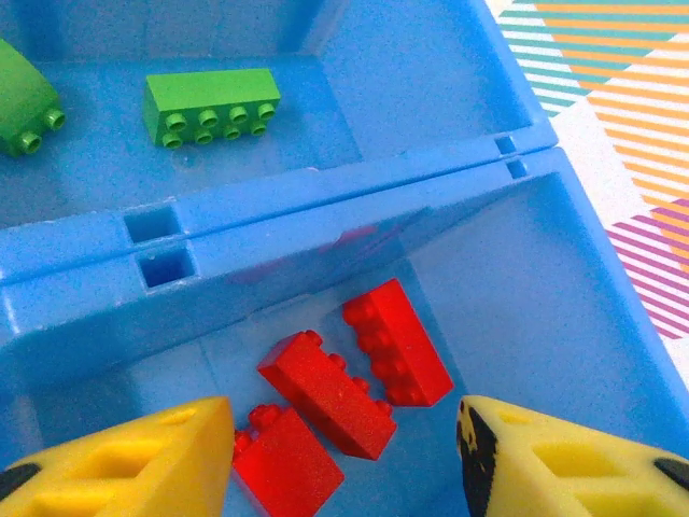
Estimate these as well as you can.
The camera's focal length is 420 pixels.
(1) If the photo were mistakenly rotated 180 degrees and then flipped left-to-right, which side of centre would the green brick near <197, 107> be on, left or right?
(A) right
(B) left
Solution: B
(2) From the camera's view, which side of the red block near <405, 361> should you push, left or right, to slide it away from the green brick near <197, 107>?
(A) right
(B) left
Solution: B
